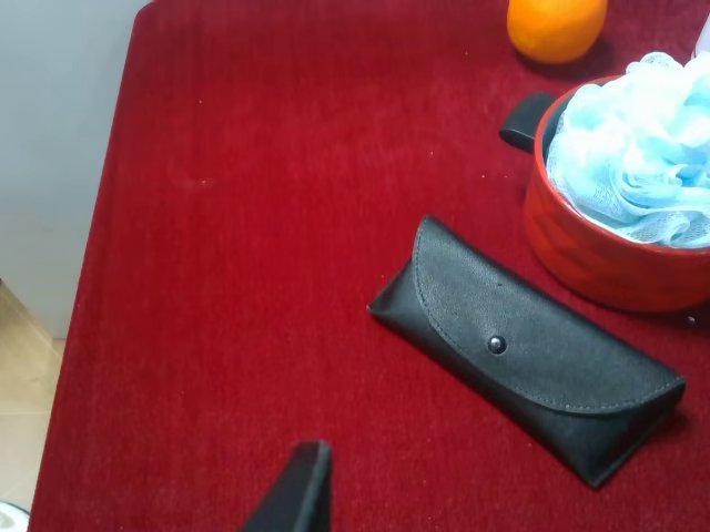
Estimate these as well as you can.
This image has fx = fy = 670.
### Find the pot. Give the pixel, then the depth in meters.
x=604, y=255, 0.370 m

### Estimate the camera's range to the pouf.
roughly 0.347 m

